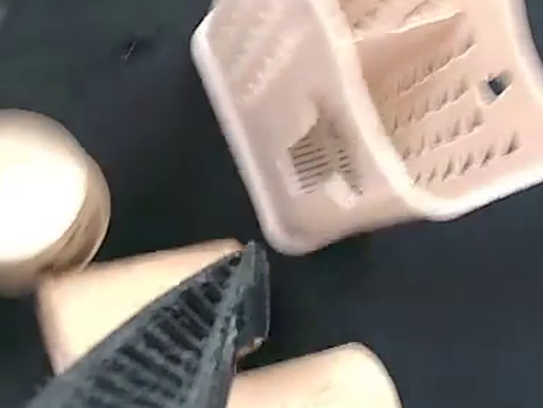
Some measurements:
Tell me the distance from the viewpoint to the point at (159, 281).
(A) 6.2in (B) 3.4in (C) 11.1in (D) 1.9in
C
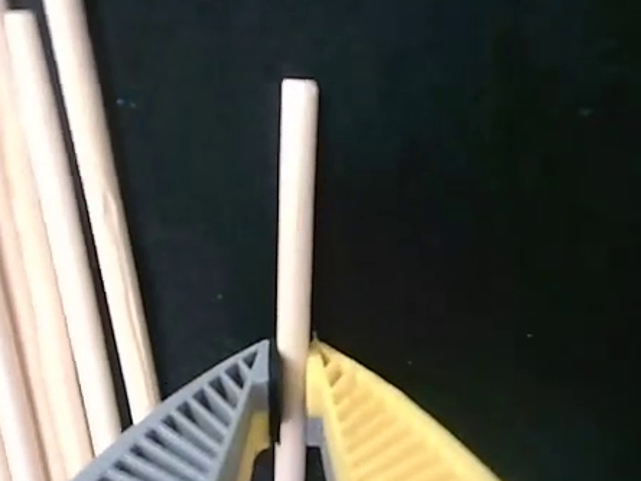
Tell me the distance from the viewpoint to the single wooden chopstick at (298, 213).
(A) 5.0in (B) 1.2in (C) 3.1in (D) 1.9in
A
